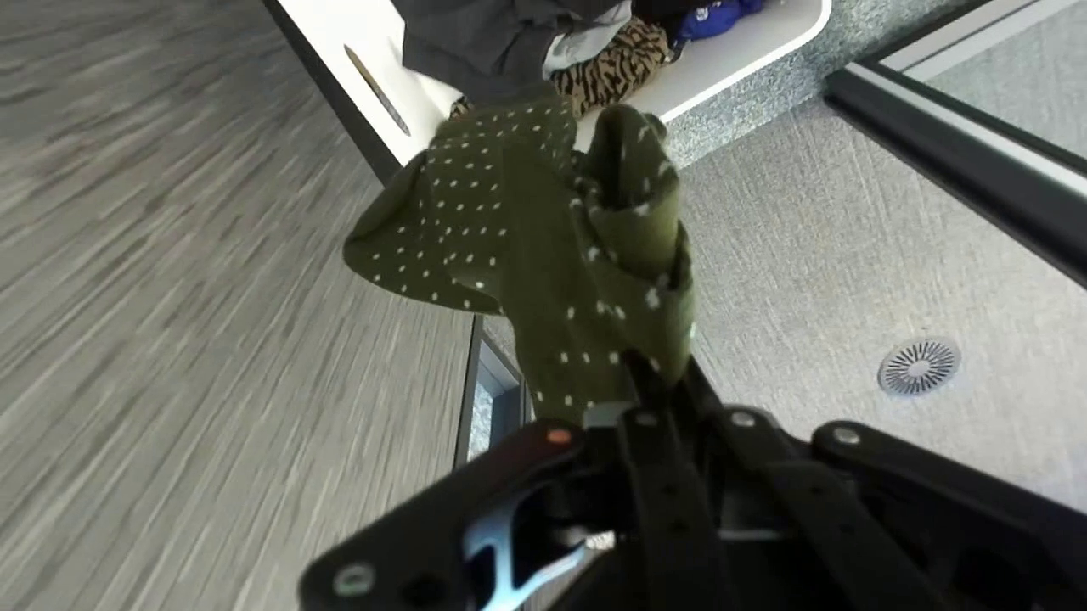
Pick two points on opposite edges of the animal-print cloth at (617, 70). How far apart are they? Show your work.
True size ≈ 5.2 cm
Edge pixels: (603, 50), (633, 93)
Apparent size = sqrt((633 - 603)^2 + (93 - 50)^2) = 52 px
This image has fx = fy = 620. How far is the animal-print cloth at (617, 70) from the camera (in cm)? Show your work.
Depth = focal length * true size / apparent size = 620 * 5.2 / 52 = 62.0 cm
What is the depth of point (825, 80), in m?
1.389
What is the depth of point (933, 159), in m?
1.024
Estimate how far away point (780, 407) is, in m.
1.965
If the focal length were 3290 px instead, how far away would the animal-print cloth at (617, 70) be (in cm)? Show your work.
Depth = focal length * true size / apparent size = 3290 * 5.2 / 52 = 329.0 cm
